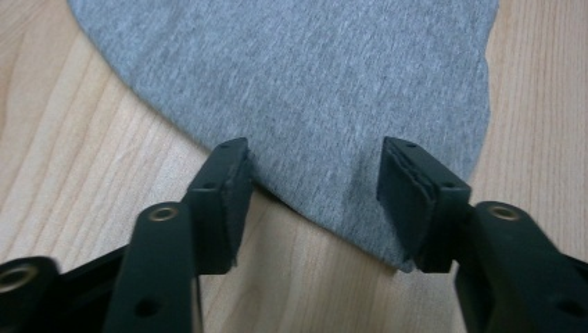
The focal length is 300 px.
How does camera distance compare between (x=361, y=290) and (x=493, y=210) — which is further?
(x=361, y=290)

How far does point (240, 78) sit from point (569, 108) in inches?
5.67

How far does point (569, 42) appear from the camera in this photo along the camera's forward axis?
14.5 cm

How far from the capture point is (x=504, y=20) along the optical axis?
0.147m

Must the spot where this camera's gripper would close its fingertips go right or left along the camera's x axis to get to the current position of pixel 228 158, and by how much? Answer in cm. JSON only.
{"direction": "left", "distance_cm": 2.8}

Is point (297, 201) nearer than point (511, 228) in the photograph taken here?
No

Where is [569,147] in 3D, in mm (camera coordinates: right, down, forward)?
(115, -8, 124)

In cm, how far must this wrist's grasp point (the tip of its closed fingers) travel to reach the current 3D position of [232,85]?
5.3

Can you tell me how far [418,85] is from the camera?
0.128 m

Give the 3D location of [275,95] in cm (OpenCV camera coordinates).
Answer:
(-0.8, -2.9, 12.3)

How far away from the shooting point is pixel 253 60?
0.130 m

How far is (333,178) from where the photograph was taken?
4.43 inches

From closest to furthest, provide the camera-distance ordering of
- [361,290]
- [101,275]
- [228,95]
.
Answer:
1. [101,275]
2. [361,290]
3. [228,95]

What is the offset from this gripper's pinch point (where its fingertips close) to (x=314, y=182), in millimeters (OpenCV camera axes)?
(-2, 4, 0)

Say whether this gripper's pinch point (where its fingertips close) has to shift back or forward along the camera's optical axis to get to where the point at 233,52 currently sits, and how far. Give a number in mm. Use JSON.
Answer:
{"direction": "forward", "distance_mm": 21}

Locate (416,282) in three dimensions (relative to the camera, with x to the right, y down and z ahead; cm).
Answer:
(4.2, 3.9, 10.2)

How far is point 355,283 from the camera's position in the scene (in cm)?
10.1

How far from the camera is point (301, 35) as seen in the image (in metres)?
0.134

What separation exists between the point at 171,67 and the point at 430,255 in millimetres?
121

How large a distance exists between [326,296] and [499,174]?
0.276ft

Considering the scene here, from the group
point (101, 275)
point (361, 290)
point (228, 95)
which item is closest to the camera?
point (101, 275)

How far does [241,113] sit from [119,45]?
65mm

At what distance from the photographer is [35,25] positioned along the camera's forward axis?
0.440ft

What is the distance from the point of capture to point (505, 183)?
118mm

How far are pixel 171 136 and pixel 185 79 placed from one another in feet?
0.087

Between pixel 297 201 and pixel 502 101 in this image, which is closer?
pixel 297 201
